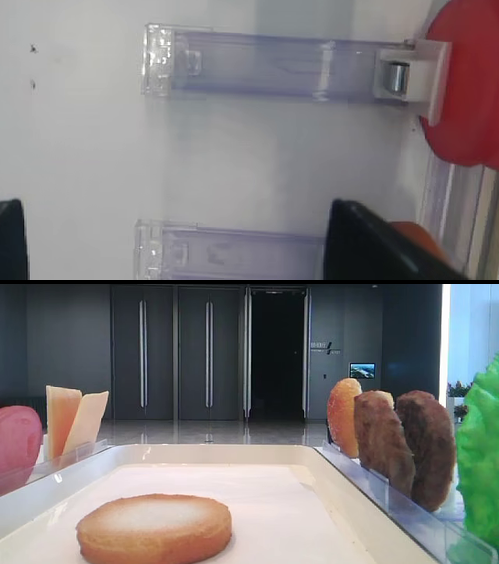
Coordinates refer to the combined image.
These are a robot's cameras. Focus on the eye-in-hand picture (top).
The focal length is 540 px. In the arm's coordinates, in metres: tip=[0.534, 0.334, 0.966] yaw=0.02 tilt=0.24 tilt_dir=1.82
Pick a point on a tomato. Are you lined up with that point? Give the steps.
Tomato: pixel (480, 100)
Spot straight below the gripper: (189, 98)
Offset right in the picture ≈ 0.123 m
Offset up in the picture ≈ 0.010 m
Picture right, in the arm's axes = (cos(yaw), sin(yaw)) = (cos(0.02), sin(0.02)) = (1.000, 0.020)
Picture up, in the arm's axes = (-sin(yaw), cos(yaw)) = (-0.020, 1.000)
Move = offset right · picture right + offset up · picture up = 0.123 · (1.000, 0.020) + 0.010 · (-0.020, 1.000) = (0.123, 0.012) m
New position = tip + move = (0.534, 0.334) + (0.123, 0.012) = (0.657, 0.346) m
Distance to move = √(0.123² + 0.012²) = 0.124 m
Lined up (within 0.02 m)? 0.124 ≥ 0.02, so no
